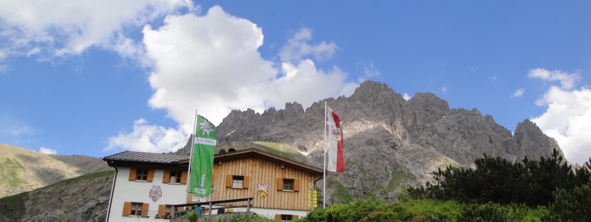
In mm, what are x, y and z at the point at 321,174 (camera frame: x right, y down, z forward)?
(2142, 5212, 34906)

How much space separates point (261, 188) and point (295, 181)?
284cm

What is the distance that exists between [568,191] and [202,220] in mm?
17768

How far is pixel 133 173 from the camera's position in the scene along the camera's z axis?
115 feet

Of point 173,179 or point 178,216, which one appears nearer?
point 178,216

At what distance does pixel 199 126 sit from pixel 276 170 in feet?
25.4

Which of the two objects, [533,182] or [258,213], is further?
[258,213]

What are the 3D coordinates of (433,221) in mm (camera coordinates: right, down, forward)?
(6200, 4958, 19062)

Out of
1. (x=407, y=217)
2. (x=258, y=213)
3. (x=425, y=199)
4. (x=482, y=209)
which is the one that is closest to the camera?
(x=482, y=209)

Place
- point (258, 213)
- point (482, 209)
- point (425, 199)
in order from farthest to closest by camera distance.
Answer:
point (258, 213), point (425, 199), point (482, 209)

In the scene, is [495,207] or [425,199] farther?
[425,199]

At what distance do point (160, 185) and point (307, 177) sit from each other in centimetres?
1206

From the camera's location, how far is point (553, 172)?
21641 mm

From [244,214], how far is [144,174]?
15.1 meters

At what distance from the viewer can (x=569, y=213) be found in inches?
536

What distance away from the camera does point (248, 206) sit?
78.9 ft

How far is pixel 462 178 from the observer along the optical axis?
24109 mm

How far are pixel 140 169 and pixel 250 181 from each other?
946 cm

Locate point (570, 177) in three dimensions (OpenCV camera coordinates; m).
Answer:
(13.61, 3.30, 21.05)

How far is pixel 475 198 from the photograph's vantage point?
22.8m

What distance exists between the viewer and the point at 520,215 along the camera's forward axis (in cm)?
1866

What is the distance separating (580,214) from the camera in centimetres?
1346

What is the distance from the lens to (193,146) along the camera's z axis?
29.6 m
